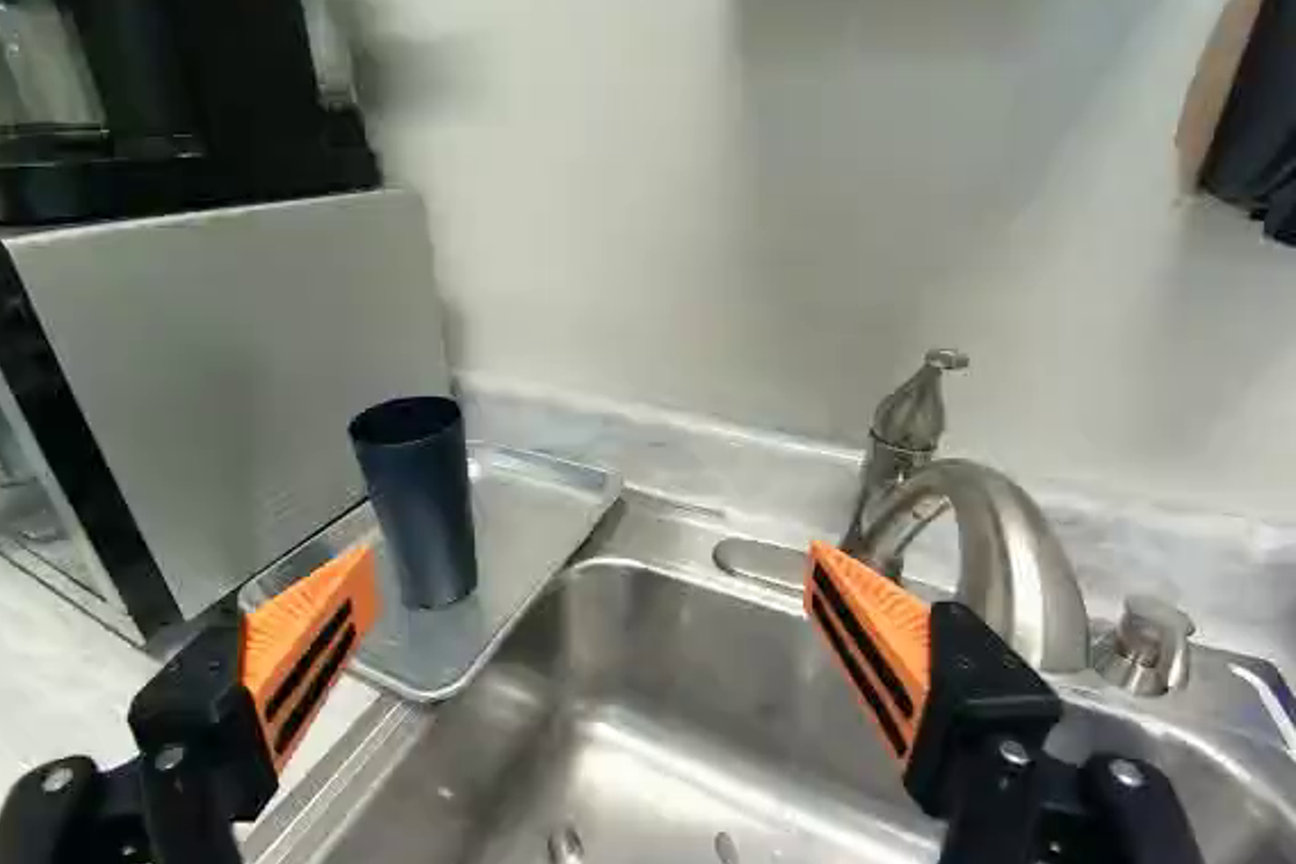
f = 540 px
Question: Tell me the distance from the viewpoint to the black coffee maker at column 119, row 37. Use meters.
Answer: I'd say 0.361 meters.

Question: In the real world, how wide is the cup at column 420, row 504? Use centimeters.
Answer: Something like 7.2 centimeters.

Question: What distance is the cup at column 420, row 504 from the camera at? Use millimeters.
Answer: Estimated at 417 millimeters.

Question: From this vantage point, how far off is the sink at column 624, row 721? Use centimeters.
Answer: Its depth is about 56.4 centimeters.

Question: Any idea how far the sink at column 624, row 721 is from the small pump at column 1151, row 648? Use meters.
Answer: It's about 0.435 meters.

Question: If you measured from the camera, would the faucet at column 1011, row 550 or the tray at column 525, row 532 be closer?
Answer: The faucet is the nearer one.

